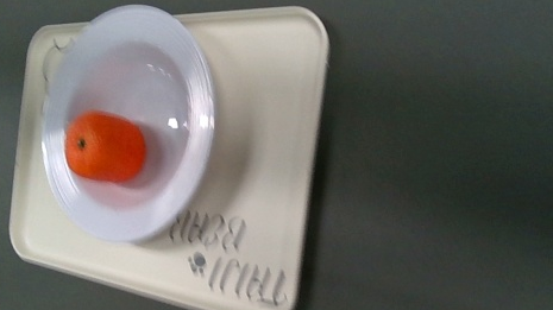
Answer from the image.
Measuring x from the photo's centre, increasing to the left, is the orange at (105, 146)'s horizontal error negative or positive?
Answer: Positive.
To push the orange at (105, 146) off the farther of the photo's left and right edges, which side of it do I poke, left or right?
Answer: Left.
